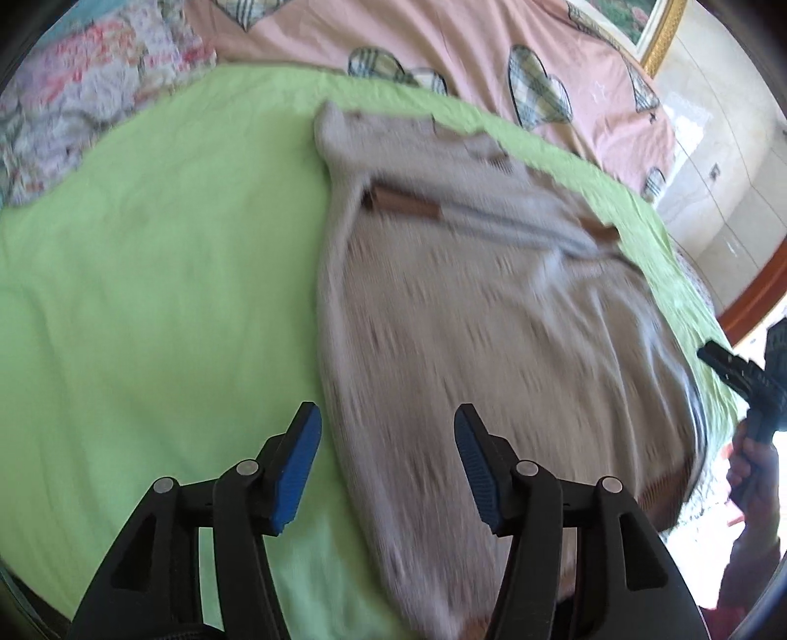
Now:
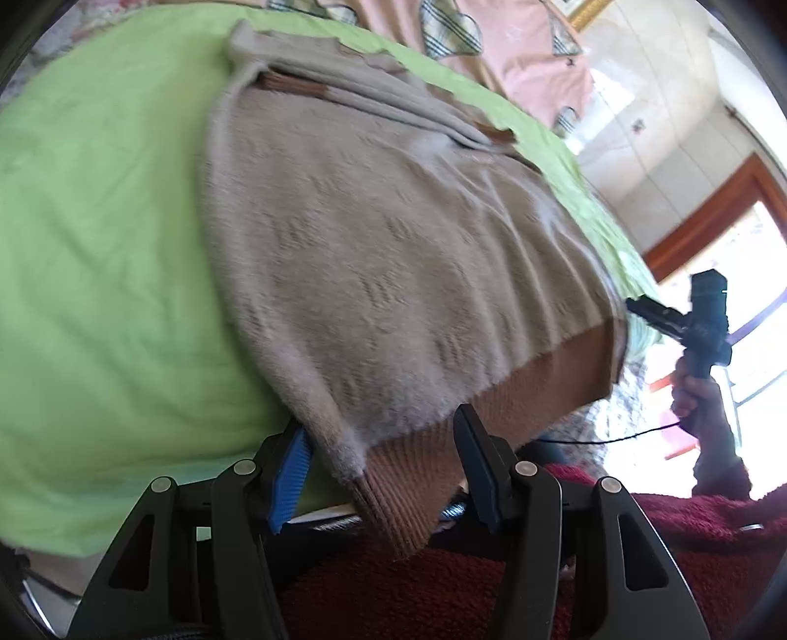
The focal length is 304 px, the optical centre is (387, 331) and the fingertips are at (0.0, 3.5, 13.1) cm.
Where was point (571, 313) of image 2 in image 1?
[658, 457]
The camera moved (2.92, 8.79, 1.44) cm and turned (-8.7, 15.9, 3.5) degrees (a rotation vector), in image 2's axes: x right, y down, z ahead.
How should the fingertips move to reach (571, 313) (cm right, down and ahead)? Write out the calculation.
In image 1: (658, 457)
Lens distortion: too large to triangulate
Depth by eye ≈ 23.5 cm
Right of the camera ≈ 16.5 cm
Down from the camera ≈ -1.5 cm
Offset = (right, down, depth) − fingertips = (16.5, -1.5, 23.5) − (0.0, 3.5, 13.1) = (16.5, -5.0, 10.4) cm
If I closed now, would that point be between the fingertips? no
